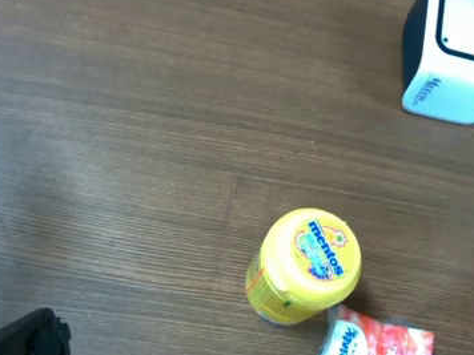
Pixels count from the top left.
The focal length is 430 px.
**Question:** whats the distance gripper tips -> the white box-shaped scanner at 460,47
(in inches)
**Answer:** 14.3 in

